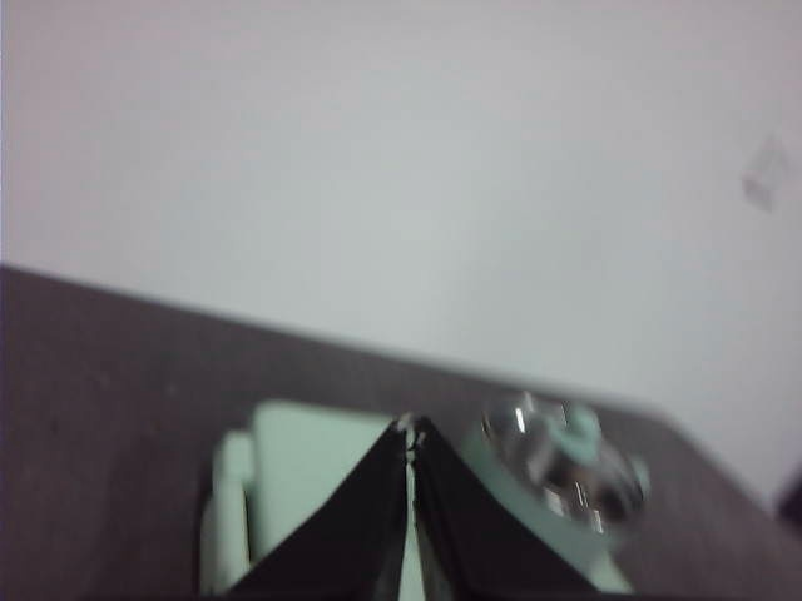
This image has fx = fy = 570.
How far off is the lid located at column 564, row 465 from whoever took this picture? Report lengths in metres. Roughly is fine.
Roughly 0.50 metres.
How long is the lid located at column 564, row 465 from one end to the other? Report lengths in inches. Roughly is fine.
Roughly 6 inches.
